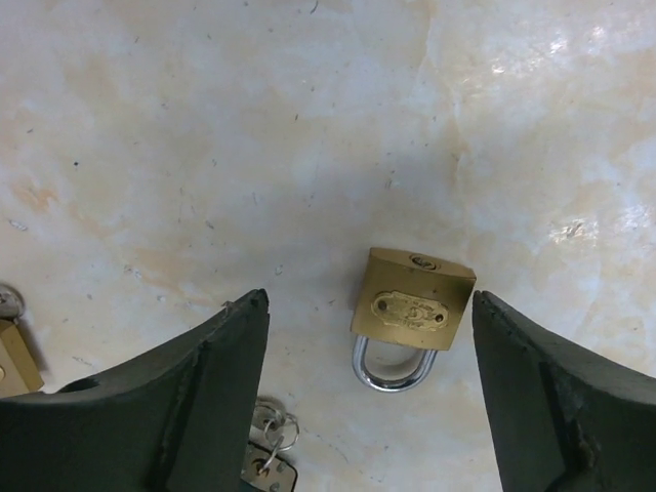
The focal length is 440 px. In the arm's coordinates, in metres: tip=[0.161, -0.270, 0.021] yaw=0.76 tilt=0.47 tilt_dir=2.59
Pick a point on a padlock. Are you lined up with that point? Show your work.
Padlock: at (415, 292)
Where the gripper would land: (370, 301)
Error right in the image ≈ 0.015 m
Error up in the image ≈ 0.004 m
Image right, in the arm's axes = (cos(yaw), sin(yaw)) = (cos(0.76), sin(0.76)) = (0.725, 0.689)
Image up, in the arm's axes = (-sin(yaw), cos(yaw)) = (-0.689, 0.725)
Move = error right * image right + error up * image up = 0.015 * (0.725, 0.689) + 0.004 * (-0.689, 0.725) = (0.008, 0.013) m
New position = tip + move = (0.161, -0.270) + (0.008, 0.013) = (0.169, -0.257) m
Distance to move = sqrt(0.008^2 + 0.013^2) = 0.015 m
Lined up (within 0.02 m)? 0.015 < 0.02, so yes
